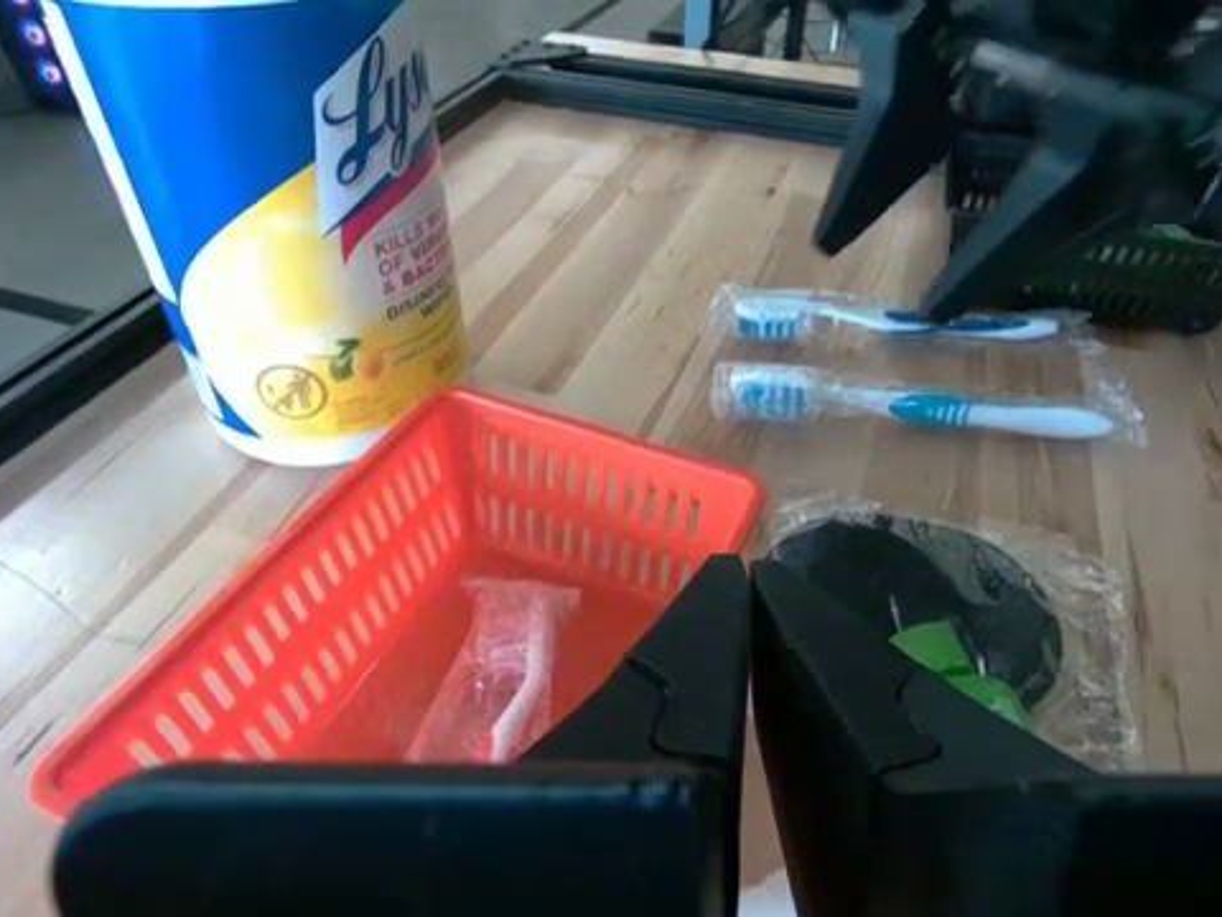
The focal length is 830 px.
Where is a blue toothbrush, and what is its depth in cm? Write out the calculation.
Position in the image: (775, 393)
Edge pixels: (716, 389), (1100, 413)
Apparent span = √((1100 - 716)² + (413 - 389)²) = 385 px
Physical span ≈ 16.4 cm
Depth = focal length · physical span / apparent span = 830 · 16.4 / 385 = 35.4 cm
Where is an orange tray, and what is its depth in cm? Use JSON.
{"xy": [497, 492], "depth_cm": 27.6}
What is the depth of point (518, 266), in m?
0.441
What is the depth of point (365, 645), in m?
0.247
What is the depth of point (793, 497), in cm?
31.4
